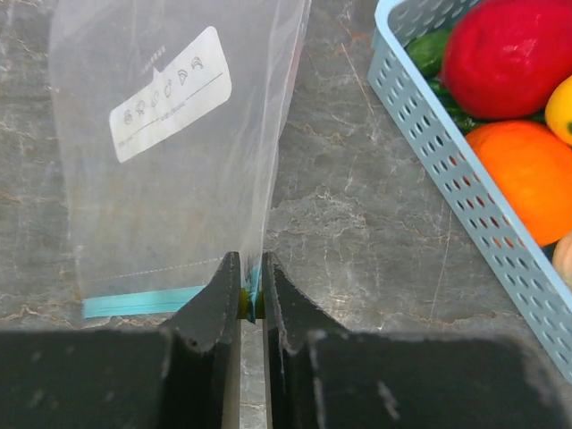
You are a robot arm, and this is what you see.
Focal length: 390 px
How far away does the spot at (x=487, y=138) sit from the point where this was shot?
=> Approximately 24 cm.
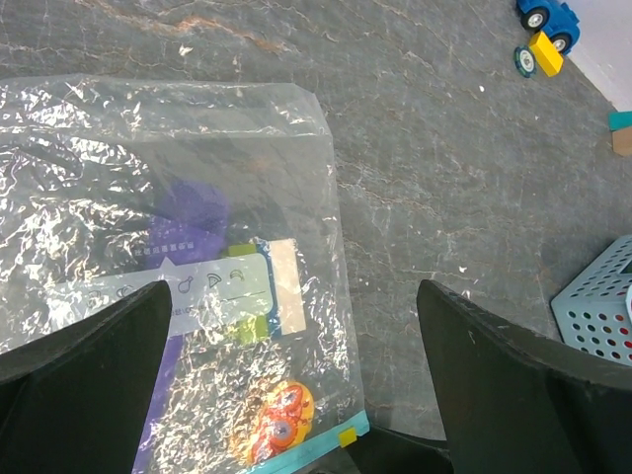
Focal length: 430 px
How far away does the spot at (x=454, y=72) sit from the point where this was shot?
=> Approximately 45 cm.
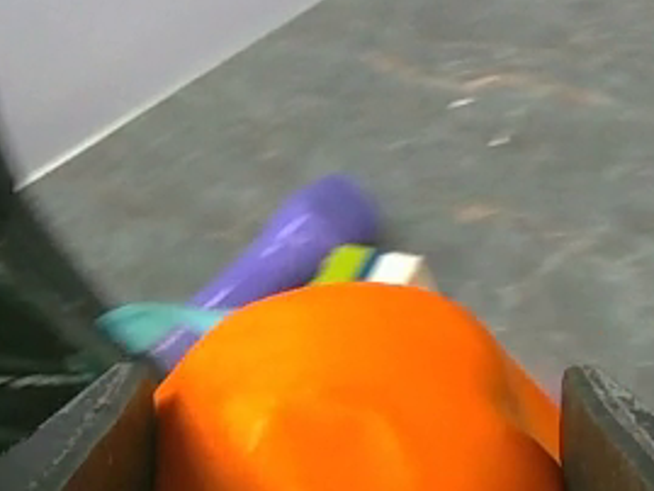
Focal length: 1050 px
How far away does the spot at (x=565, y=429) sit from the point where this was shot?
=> Approximately 14 cm.
